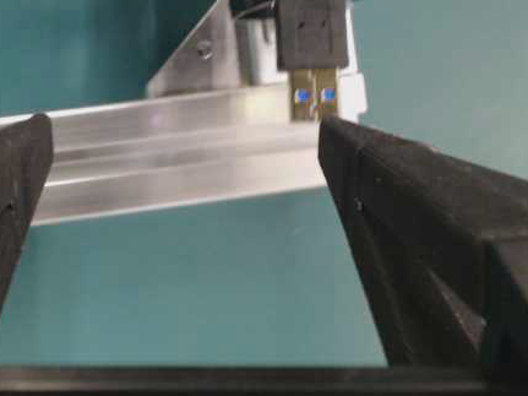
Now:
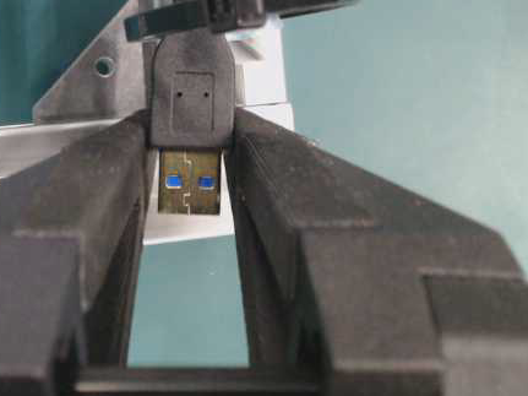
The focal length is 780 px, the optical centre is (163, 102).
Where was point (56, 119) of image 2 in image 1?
[167, 94]
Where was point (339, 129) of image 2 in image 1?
[405, 100]
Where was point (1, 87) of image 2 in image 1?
[113, 75]
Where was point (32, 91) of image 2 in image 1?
[138, 77]
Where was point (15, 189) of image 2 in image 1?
on the gripper
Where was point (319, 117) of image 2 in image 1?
[386, 90]
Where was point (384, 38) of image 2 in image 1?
[439, 19]
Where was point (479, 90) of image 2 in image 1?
[527, 60]
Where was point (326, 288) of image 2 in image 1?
on the gripper
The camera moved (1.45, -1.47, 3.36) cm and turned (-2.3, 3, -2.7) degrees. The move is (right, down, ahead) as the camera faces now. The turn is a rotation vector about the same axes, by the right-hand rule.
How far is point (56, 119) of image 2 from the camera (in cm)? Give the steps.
Same point in image 1: (167, 94)
Lens distortion: small
Corrected for the turn = (167, 94) rotated by (2.3, -3, 2.7) degrees = (127, 62)
Parallax in x = 127 - 56 = 71 px
Pixels from centre = 127 - 163 = -36 px
Depth = (focal length * move right - pixels from centre * move ahead) / parallax = (780 * 1.45 - (-36) * 3.36) / 71 = (1131 - (-120.96)) / 71 = 1251.96 / 71 = 17.6 cm
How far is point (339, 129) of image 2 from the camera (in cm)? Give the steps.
Same point in image 1: (405, 100)
Lens distortion: small
Corrected for the turn = (405, 100) rotated by (2.3, -3, 2.7) degrees = (362, 79)
Parallax in y = 79 - 129 = -50 px
Pixels from centre = 79 - 102 = -23 px
Depth = (focal length * move down - pixels from centre * move ahead) / parallax = (780 * (-1.47) - (-23) * 3.36) / (-50) = (-1146.6 - (-77.28)) / (-50) = -1069.32 / (-50) = 21.4 cm
